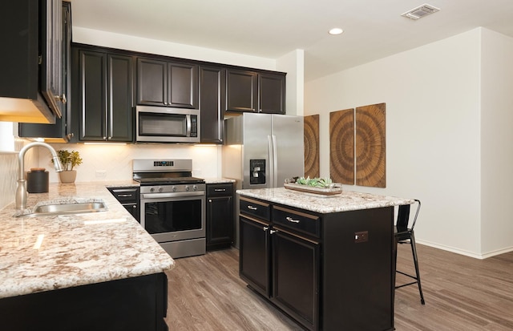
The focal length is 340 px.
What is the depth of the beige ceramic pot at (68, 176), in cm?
391.0
